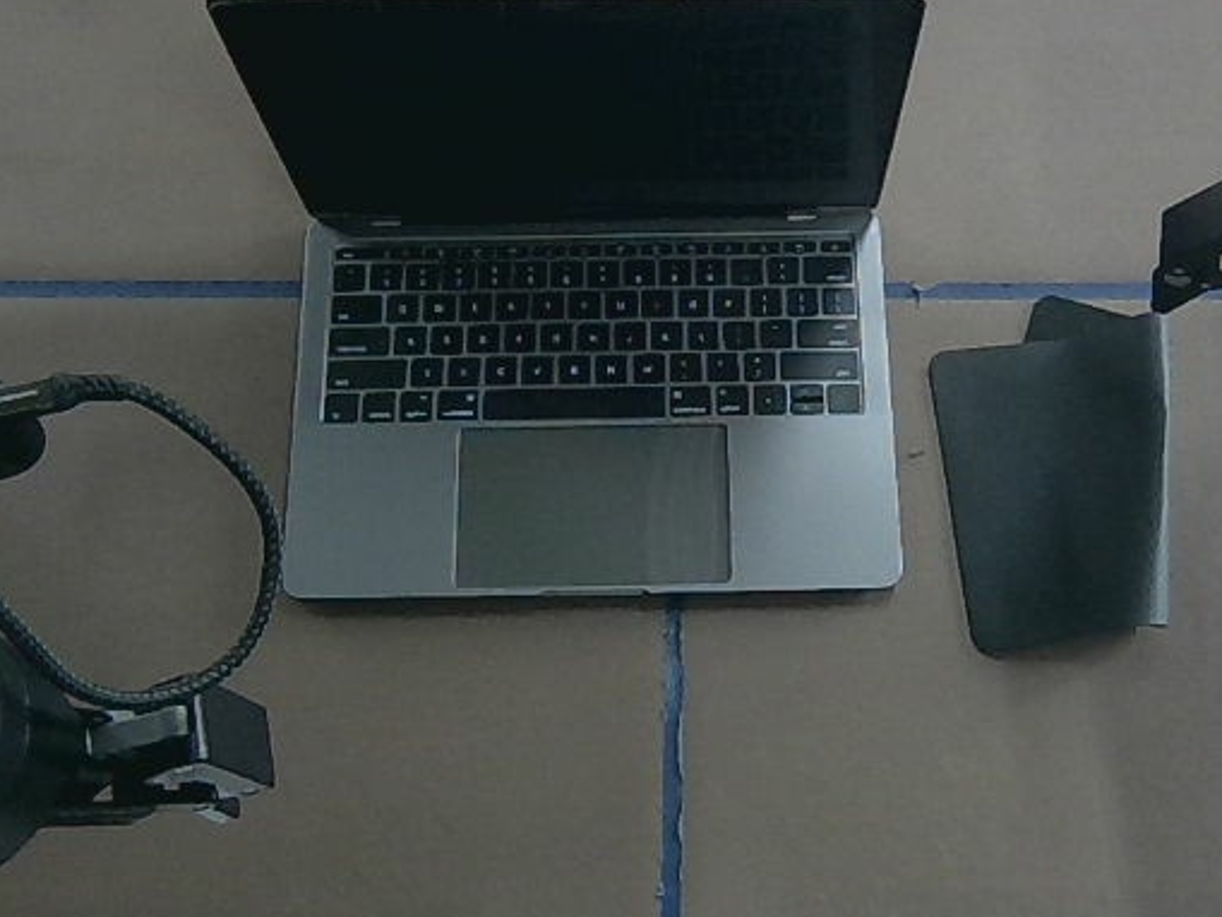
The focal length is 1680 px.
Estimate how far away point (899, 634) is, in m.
0.829
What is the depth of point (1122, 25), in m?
0.966
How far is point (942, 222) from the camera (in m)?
0.916
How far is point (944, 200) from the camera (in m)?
0.923
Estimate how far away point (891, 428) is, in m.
0.863
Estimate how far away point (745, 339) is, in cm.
88.0
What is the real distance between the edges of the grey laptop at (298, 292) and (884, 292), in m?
0.311
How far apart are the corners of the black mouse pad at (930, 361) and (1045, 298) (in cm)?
7.1
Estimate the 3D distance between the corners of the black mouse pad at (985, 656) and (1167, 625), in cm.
9.1
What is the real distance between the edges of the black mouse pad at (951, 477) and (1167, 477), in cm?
10.8
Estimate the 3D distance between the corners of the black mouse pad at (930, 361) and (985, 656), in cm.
16.3
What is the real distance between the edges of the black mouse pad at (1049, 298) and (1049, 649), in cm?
19.3
